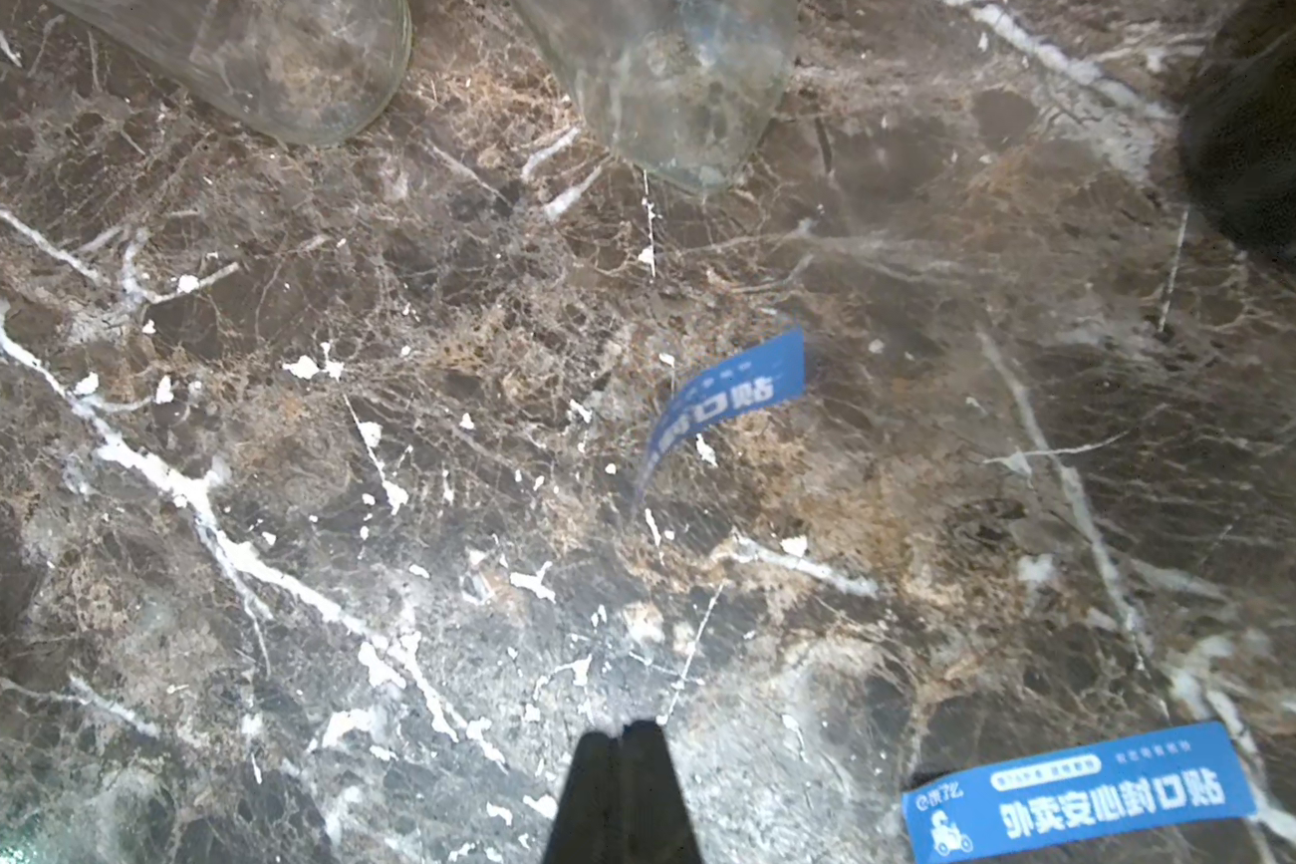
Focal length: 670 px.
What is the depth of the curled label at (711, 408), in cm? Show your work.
Actual size ≈ 5.5 cm
Edges: (645, 451), (804, 350)
Apparent size = √((804 - 645)² + (451 - 350)²) = 188 px
Depth = focal length · actual size / apparent size = 670 · 5.5 / 188 = 19.6 cm
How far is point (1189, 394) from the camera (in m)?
0.172
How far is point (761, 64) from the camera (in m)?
0.209
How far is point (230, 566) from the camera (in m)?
0.241
